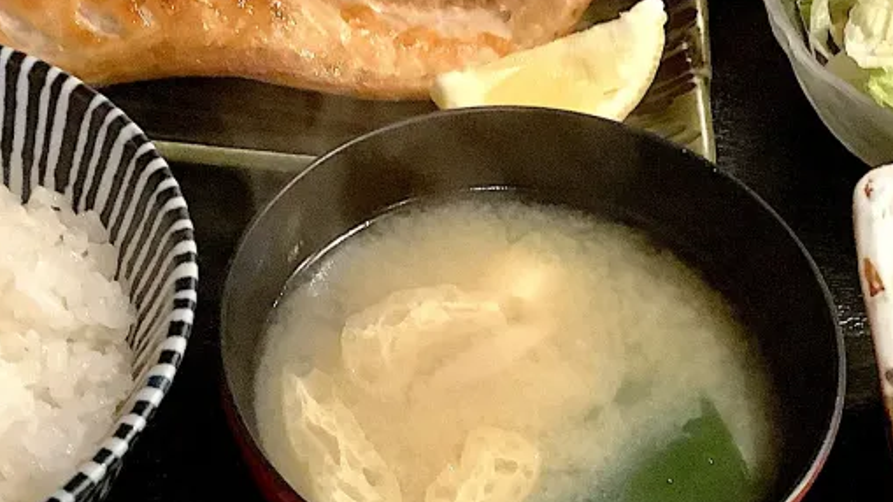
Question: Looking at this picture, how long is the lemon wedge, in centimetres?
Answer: Approx. 5.6 cm

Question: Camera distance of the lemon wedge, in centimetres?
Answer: Approx. 37.5 cm

